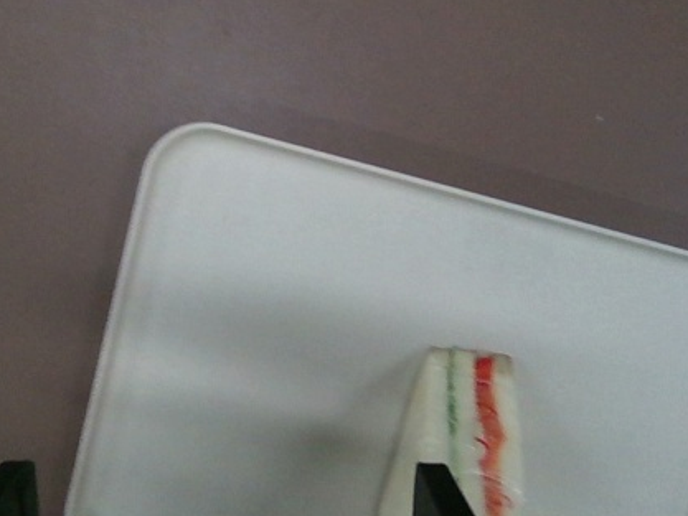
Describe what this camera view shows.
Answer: A pale, shallow tray with a rounded corner and a raised rim sits on a brownish surface. Near the bottom of the view, a wedge-shaped item that looks like a sandwich, with white, green and red layers, lies on the tray. Dark tips, likely the gripper's fingers, show at the lower edge.
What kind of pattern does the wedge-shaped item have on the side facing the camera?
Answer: Lengthwise stripes in white, green and red
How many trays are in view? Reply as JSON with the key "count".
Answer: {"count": 1}
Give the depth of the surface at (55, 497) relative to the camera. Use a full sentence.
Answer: The camera sees the surface at (55, 497) at a depth of 36.4 cm.
